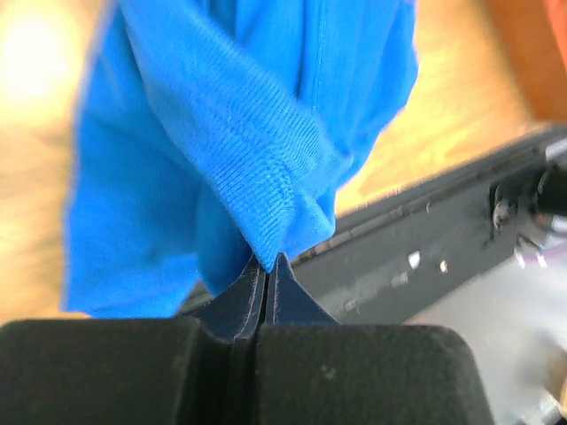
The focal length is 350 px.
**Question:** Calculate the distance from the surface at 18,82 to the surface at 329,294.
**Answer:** Straight line: 0.259 m.

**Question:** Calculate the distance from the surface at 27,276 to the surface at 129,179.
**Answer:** Straight line: 0.079 m.

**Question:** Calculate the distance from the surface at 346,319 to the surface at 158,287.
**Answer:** Straight line: 0.190 m.

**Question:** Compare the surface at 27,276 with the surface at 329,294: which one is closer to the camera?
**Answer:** the surface at 27,276

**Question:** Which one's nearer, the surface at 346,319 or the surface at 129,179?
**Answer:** That would be the surface at 129,179.

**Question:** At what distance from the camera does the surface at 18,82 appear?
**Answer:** Maybe 0.168 m.

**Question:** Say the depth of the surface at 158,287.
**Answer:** I'd say 0.205 m.

